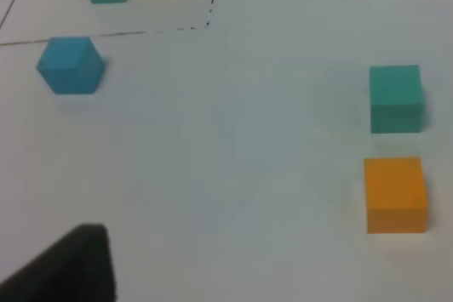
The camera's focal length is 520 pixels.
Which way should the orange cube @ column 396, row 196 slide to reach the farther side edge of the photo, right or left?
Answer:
left
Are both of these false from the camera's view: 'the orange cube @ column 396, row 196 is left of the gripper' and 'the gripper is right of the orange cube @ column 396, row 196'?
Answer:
yes
